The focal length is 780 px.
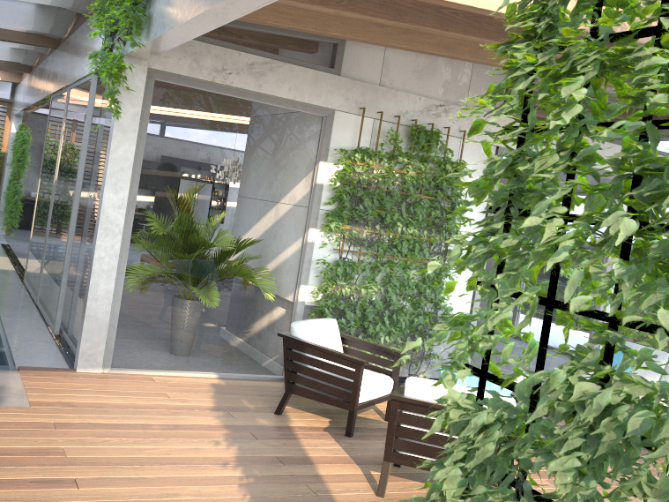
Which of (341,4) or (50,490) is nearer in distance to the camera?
(50,490)

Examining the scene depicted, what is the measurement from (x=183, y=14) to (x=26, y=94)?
37.6 ft

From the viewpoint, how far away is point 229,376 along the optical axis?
7.32m

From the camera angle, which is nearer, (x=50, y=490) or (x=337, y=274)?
(x=50, y=490)

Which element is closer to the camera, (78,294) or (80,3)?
(78,294)

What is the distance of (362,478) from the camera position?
513 cm

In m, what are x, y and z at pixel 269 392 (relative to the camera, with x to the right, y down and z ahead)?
(-0.58, 1.26, 7.03)

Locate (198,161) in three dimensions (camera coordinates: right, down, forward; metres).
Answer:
(-1.22, -0.81, 6.99)

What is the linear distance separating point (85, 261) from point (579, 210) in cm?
547

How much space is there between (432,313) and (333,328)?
1.67 m

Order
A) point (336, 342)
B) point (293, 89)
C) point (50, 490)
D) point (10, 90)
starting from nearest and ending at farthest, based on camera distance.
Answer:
1. point (50, 490)
2. point (336, 342)
3. point (293, 89)
4. point (10, 90)

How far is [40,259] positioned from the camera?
394 inches

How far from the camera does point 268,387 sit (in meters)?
7.19

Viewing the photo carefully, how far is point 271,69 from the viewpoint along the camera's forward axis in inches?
281

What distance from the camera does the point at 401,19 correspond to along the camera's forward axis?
6.11 metres

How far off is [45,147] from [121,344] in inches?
210

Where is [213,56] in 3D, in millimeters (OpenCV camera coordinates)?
(-1071, -1728, 6882)

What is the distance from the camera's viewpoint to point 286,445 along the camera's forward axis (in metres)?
5.56

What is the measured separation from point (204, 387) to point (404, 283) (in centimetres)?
228

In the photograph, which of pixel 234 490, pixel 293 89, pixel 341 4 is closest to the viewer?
pixel 234 490

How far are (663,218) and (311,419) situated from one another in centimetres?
505

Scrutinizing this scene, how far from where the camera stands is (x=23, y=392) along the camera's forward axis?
19.3ft

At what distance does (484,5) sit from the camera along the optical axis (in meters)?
5.42
